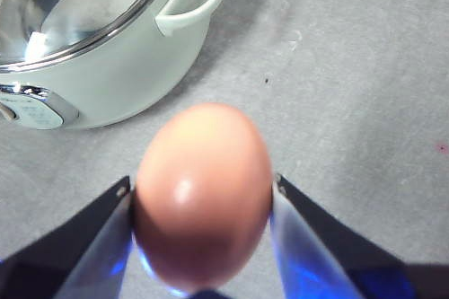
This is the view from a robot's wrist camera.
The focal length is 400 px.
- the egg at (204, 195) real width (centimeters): 4
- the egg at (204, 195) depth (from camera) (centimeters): 11
